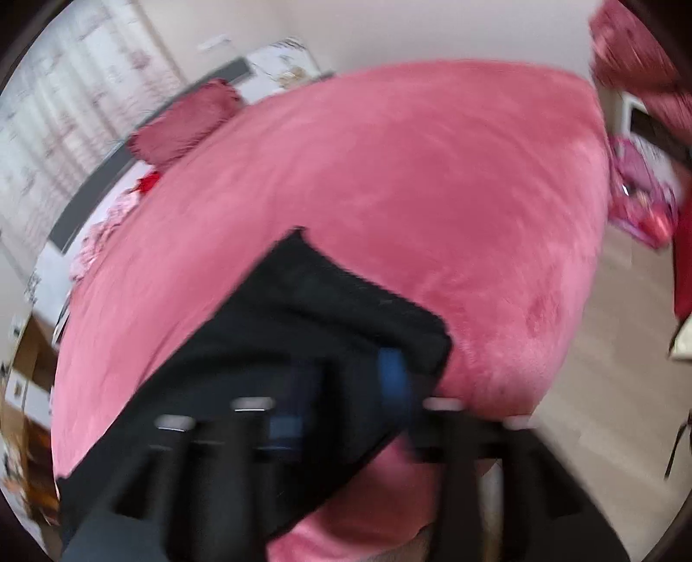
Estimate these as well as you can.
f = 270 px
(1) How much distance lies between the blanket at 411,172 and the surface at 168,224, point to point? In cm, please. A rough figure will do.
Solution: 53
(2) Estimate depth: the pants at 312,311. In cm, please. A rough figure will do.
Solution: 17
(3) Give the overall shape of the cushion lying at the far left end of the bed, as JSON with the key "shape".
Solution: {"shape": "rectangular"}
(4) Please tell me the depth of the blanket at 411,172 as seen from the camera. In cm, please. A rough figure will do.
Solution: 25
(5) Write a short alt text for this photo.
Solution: Black cloth on a pink-covered bed, seen above gripper fingers
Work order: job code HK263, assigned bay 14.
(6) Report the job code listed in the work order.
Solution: The job code in the work order is HK263.
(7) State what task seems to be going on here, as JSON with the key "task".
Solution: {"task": "handling or folding a dark piece of fabric on a bed"}
